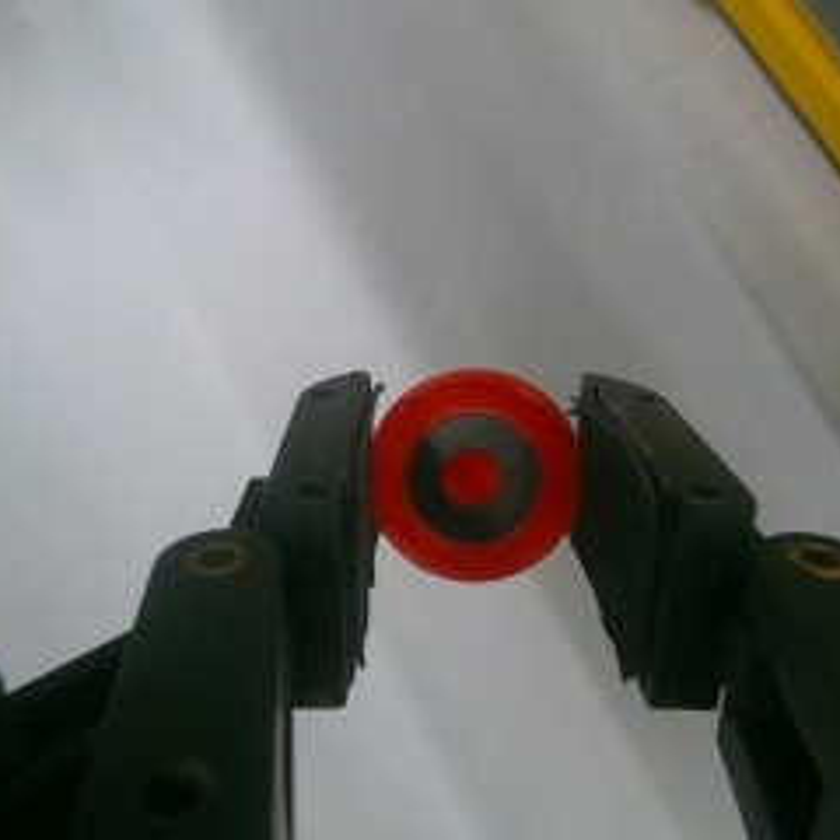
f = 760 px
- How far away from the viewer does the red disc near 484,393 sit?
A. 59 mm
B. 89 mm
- B.
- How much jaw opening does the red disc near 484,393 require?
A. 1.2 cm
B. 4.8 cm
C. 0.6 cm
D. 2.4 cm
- D.
